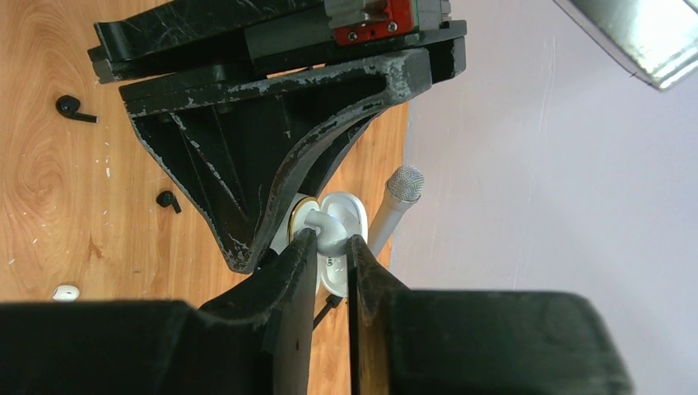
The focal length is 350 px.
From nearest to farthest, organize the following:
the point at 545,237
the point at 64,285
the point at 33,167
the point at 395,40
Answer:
1. the point at 395,40
2. the point at 33,167
3. the point at 64,285
4. the point at 545,237

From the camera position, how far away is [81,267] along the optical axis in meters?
0.326

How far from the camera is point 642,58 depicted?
0.061 metres

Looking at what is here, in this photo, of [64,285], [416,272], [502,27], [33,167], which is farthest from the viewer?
[416,272]

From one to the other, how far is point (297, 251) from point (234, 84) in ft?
0.182

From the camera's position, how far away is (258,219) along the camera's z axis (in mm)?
134

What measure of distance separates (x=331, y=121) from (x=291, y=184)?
3.7 centimetres

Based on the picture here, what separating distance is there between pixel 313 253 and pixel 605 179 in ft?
1.686

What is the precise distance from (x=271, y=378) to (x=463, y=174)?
1.965ft

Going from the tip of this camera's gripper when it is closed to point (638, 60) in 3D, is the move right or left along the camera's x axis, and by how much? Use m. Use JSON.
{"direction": "right", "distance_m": 0.057}

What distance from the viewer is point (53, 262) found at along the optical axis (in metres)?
0.309

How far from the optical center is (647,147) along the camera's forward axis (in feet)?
1.481

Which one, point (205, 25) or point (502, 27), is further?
point (502, 27)

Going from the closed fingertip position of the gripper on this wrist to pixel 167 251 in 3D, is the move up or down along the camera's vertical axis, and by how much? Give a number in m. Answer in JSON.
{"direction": "down", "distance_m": 0.043}

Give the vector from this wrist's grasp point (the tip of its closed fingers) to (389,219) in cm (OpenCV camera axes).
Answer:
(6.8, 1.5, 34.6)

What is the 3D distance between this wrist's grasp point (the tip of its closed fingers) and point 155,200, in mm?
288

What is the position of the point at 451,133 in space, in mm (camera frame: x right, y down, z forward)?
(189, -110, 628)

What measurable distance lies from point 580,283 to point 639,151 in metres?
0.195

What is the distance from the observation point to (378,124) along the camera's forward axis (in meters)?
0.619

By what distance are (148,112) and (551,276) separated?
0.574m

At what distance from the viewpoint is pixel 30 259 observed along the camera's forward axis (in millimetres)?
297

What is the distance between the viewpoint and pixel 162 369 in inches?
1.21

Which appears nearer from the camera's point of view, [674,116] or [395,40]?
[395,40]

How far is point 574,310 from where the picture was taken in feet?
0.108

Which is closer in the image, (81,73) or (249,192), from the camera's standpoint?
(249,192)

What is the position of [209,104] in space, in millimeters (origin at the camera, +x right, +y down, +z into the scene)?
(-38, -26, 99)

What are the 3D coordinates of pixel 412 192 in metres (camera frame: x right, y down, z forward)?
(0.087, -0.003, 0.458)
